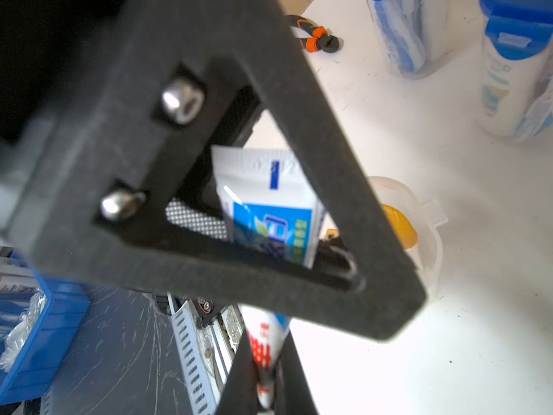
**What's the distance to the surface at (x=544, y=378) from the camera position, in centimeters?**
20.5 centimeters, roughly.

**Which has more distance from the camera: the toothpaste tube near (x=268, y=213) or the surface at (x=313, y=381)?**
The surface at (x=313, y=381) sits farther back.

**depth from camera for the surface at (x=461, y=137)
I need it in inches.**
The camera is 11.1 inches from the surface at (x=461, y=137).

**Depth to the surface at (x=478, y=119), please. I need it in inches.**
It's about 10.9 inches away.

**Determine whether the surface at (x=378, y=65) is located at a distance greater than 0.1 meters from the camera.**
Yes

